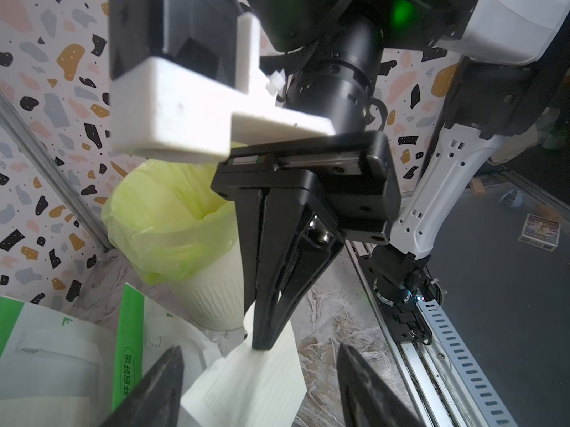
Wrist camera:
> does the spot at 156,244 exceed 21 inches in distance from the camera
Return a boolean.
false
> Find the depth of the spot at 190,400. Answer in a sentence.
The depth of the spot at 190,400 is 4.0 inches.
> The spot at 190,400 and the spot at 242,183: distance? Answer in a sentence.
The vector from the spot at 190,400 to the spot at 242,183 has a length of 4.0 inches.
